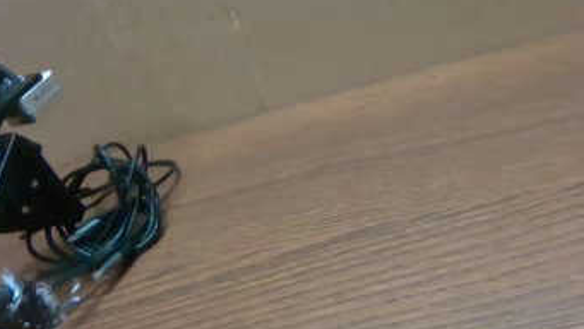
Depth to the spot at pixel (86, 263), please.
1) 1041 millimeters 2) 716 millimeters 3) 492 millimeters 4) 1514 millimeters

3

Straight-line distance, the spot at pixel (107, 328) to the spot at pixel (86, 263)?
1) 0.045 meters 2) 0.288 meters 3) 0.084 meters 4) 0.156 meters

3

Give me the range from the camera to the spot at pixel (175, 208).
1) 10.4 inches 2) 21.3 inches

2

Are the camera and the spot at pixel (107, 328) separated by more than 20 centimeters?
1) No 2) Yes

2

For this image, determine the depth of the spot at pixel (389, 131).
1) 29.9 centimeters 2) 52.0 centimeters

2

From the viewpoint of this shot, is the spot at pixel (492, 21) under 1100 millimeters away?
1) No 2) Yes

2

